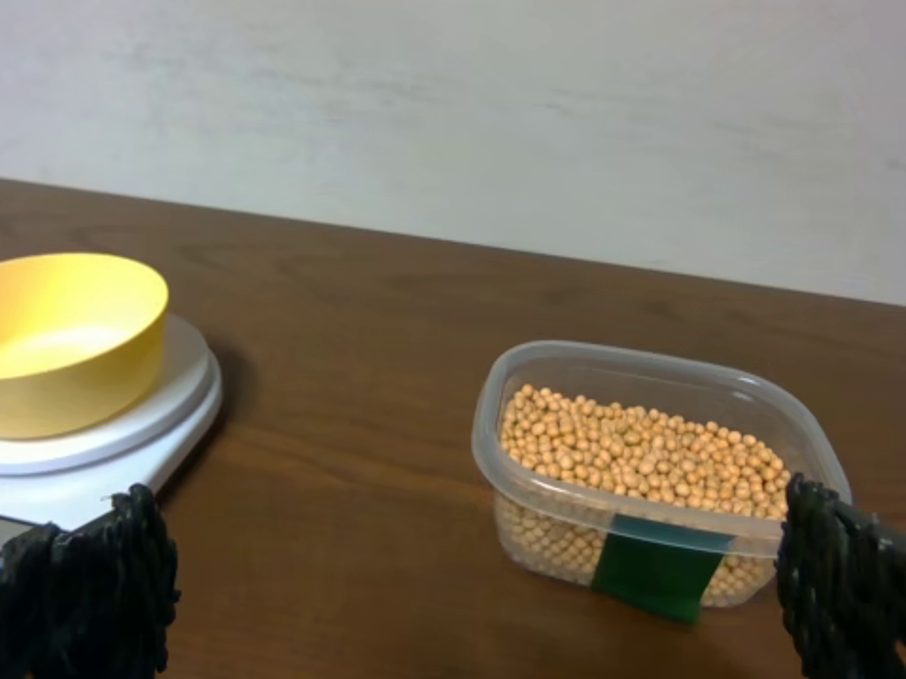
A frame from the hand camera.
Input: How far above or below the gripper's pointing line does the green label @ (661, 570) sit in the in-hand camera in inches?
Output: Moving 5.0 inches down aligns it.
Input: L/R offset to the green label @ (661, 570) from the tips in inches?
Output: Maybe 3.2 inches right.
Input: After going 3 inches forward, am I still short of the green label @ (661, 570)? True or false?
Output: true
